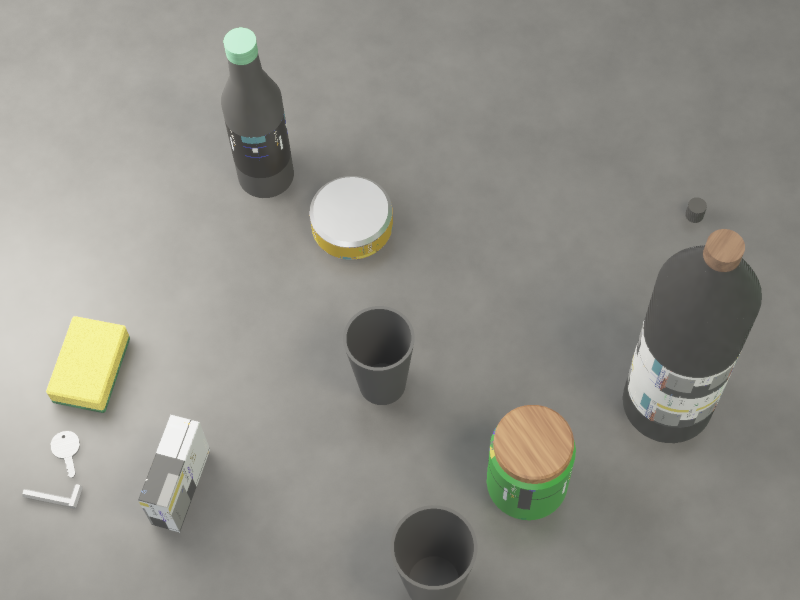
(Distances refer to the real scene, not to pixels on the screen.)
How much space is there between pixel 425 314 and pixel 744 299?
0.38 meters

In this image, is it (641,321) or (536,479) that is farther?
(641,321)

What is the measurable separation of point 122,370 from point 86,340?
1.84 inches

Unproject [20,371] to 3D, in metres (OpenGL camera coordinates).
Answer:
(-0.379, -0.071, -1.424)

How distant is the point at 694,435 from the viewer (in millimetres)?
1372

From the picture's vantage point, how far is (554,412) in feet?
4.18

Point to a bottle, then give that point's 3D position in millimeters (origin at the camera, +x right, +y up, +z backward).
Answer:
(691,338), at (240, -32, -1175)

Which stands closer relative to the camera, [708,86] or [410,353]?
[410,353]

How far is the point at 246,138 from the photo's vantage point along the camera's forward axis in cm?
141.0

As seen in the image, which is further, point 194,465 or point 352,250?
point 352,250

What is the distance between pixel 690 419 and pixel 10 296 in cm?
69.2

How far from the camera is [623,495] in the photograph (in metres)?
1.35

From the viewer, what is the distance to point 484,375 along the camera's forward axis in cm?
141.2

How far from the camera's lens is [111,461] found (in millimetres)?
1379

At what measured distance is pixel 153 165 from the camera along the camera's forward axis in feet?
5.03

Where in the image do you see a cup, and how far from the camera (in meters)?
(379,348), 1.391 meters

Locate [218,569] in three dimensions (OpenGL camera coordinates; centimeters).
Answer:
(-16.9, -25.1, -132.8)

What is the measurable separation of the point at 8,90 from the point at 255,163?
1.079ft

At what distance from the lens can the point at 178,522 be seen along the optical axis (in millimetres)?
1330
